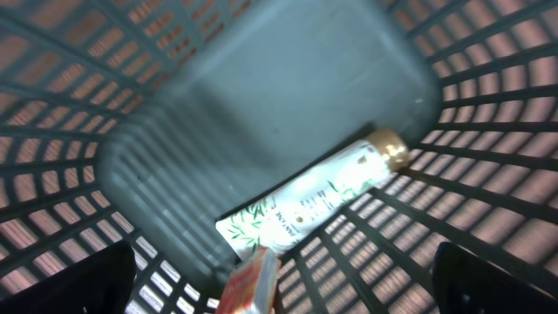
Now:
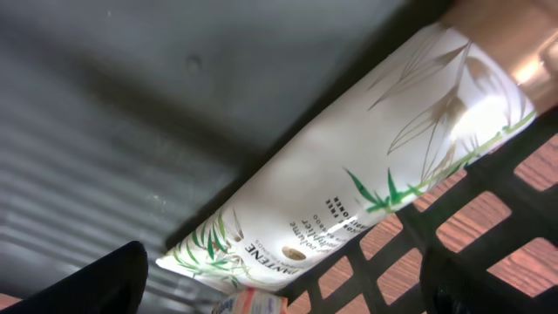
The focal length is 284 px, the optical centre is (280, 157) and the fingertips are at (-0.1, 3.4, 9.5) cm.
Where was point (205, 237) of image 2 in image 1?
[254, 208]
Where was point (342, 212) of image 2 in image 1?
[324, 196]
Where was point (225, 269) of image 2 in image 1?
[258, 227]
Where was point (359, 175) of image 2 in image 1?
[332, 182]
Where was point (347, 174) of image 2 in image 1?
[327, 182]
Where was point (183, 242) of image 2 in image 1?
[238, 212]
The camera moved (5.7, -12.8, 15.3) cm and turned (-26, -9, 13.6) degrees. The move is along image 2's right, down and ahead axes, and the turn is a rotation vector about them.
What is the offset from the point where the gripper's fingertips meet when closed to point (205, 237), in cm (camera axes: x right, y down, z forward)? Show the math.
Match in image 1: (254, 208)
Lens distortion: small
With the camera's turn undone = (254, 208) rotated by (26, 9, -13.6) degrees = (296, 77)
Shift in y = 77 - 237 = -160 px
Pixels from centre = 77 - 157 = -80 px
Depth = (focal length · move down - pixels from centre · move ahead) / shift = (284 · (-12.8) - (-80) · 15.3) / (-160) = (-3635.2 - (-1224)) / (-160) = -2411.2 / (-160) = 15.1 cm
Right of the camera = (x - centre x) · depth / focal length = (205 - 280) · 15.1 / 284 = -4.0 cm
Down from the camera = (y - centre y) · depth / focal length = (237 - 157) · 15.1 / 284 = 4.3 cm
Offset = (right, down, depth) - fingertips = (-4.0, 4.3, 15.1) - (-0.1, 3.4, 9.5) = (-3.9, 0.9, 5.6) cm
If I closed now, would that point be between the fingertips? no
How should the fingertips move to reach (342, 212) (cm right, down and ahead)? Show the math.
Match in image 1: (324, 196)
Lens distortion: small
With the camera's turn undone = (324, 196) rotated by (26, 9, -13.6) degrees = (368, 45)
Shift in y = 45 - 212 = -167 px
Pixels from centre = 45 - 157 = -112 px
Depth = (focal length · move down - pixels from centre · move ahead) / shift = (284 · (-12.8) - (-112) · 15.3) / (-167) = (-3635.2 - (-1713.6)) / (-167) = -1921.6 / (-167) = 11.5 cm
Right of the camera = (x - centre x) · depth / focal length = (342 - 280) · 11.5 / 284 = 2.5 cm
Down from the camera = (y - centre y) · depth / focal length = (212 - 157) · 11.5 / 284 = 2.2 cm
Offset = (right, down, depth) - fingertips = (2.5, 2.2, 11.5) - (-0.1, 3.4, 9.5) = (2.6, -1.2, 2.0) cm
If I closed now, would that point be between the fingertips? no
